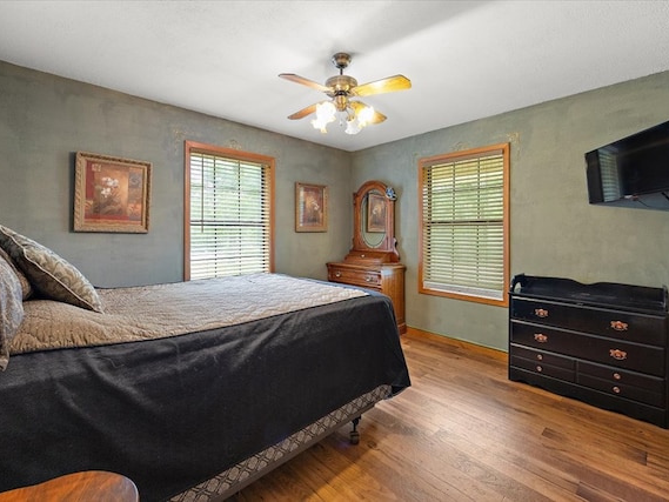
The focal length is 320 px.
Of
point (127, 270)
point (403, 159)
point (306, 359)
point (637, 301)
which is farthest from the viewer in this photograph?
point (403, 159)

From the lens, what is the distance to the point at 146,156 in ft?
10.3

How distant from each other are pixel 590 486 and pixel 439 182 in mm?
3181

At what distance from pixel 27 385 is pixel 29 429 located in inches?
5.1

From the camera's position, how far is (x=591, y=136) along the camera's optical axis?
9.41ft

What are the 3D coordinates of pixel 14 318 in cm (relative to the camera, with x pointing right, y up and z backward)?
(-103, -21, -104)

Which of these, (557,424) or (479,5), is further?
(557,424)

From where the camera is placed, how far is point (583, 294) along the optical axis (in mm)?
2799

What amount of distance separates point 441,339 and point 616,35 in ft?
10.4

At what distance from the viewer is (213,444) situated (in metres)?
1.36

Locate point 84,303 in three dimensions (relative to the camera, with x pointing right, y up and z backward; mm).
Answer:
(-1169, -247, -1517)

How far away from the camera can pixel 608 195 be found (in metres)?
2.53

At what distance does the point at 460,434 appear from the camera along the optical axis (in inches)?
85.0

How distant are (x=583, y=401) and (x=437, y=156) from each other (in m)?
2.84

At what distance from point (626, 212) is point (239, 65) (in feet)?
11.1

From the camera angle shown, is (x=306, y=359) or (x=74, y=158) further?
(x=74, y=158)

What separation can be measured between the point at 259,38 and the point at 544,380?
11.3 feet

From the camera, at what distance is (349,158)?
5.05 meters

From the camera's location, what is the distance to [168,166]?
3268mm

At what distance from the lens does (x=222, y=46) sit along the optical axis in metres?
2.20

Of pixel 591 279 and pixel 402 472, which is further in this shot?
pixel 591 279

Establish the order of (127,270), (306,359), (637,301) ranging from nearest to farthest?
(306,359) < (637,301) < (127,270)

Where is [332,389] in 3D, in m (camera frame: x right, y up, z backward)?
(-0.01, -0.80, -1.87)
